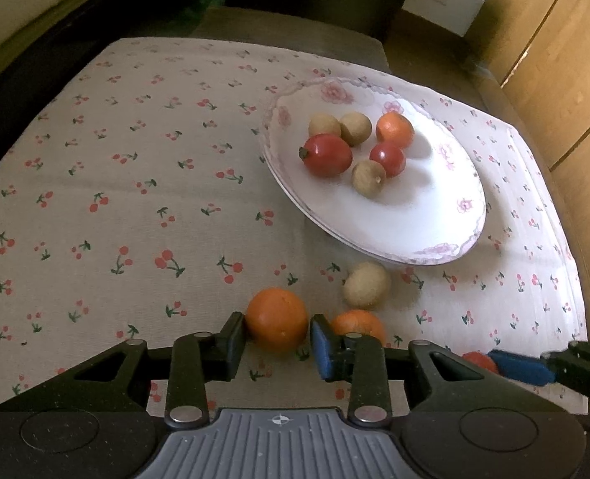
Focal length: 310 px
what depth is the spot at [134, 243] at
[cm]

Approx. 17.5 cm.

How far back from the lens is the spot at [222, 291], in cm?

Approx. 17.6 cm.

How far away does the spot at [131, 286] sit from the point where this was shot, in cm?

Approx. 16.3 cm.

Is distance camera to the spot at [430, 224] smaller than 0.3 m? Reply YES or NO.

YES.

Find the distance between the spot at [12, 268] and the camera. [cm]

Approx. 14.0 cm.

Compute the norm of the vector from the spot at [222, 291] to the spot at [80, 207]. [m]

Approx. 0.115 m.

